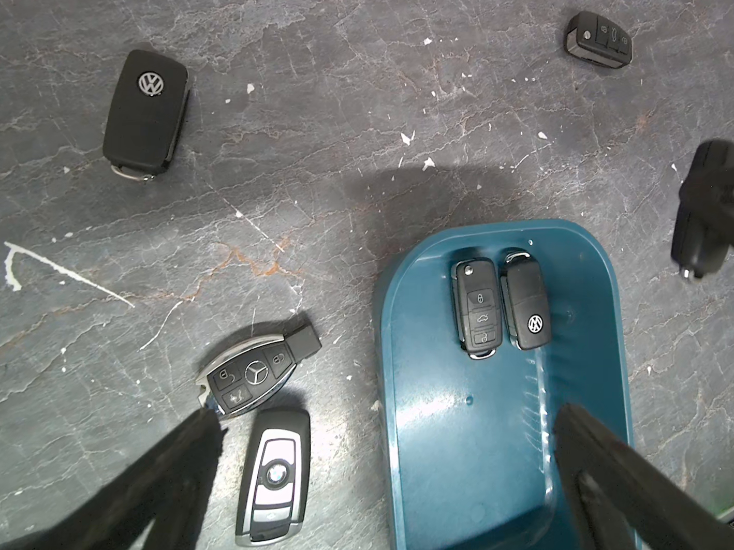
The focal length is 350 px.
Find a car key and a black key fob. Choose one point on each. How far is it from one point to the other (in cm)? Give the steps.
Car key: pixel (276, 468), depth ≈ 20.7 cm
Black key fob: pixel (151, 88), depth ≈ 19.8 cm
Gap in the image plane ≈ 21.9 cm
Depth gap = 20.7 − 19.8 = 0.9 cm
Total distance = √(gap in the image plane² + depth gap²) = √(21.9² + 0.9²) = 21.9 cm
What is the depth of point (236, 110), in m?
0.226
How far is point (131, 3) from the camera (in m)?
0.211
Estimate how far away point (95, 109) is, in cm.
20.3
